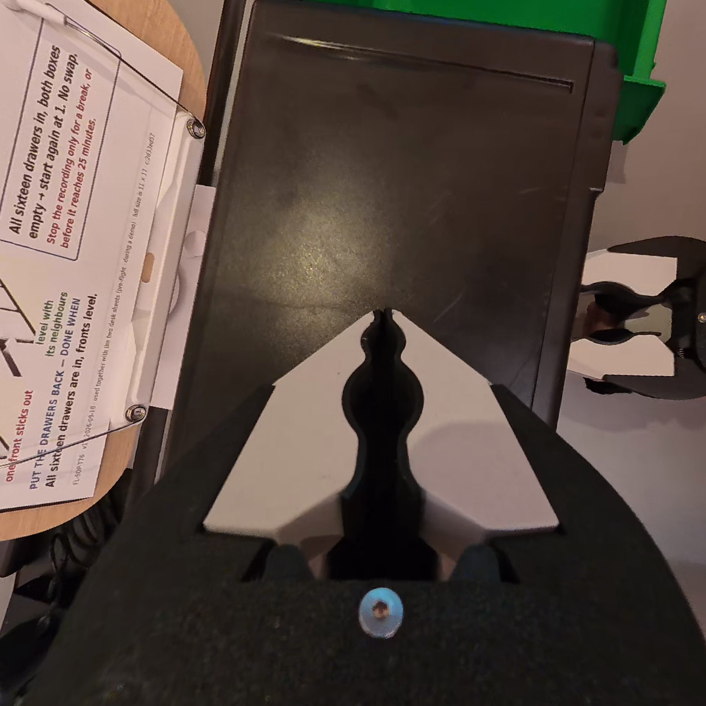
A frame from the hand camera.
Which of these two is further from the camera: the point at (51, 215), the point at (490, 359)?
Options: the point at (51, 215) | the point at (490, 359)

the point at (51, 215)

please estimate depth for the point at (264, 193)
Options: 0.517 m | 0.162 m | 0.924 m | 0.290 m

0.162 m

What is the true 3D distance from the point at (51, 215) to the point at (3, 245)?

0.027 m.

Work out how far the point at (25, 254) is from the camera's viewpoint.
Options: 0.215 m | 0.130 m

0.215 m

